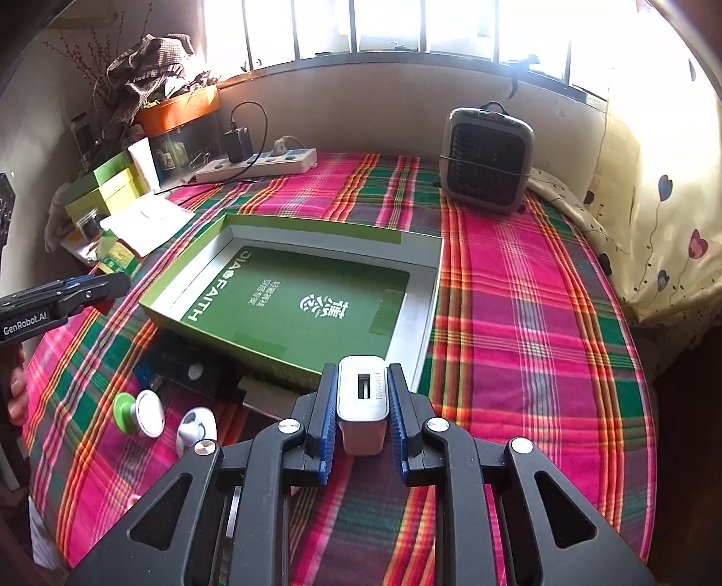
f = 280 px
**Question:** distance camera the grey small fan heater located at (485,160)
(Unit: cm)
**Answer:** about 28.4 centimetres

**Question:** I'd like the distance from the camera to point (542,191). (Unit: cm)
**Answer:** about 36.2 centimetres

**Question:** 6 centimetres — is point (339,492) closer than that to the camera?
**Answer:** no

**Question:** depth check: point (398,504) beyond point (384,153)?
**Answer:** no

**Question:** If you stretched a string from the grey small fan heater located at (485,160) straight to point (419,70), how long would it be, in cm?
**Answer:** about 27.9 centimetres

